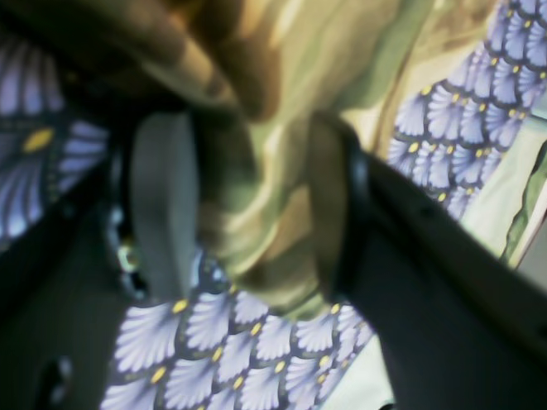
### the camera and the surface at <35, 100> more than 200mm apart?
No

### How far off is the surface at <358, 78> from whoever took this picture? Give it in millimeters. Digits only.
153

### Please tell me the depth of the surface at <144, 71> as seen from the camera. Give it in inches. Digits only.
3.7

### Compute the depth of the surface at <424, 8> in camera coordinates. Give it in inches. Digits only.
6.4

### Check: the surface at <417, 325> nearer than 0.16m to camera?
Yes

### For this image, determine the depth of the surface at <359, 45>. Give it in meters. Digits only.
0.148

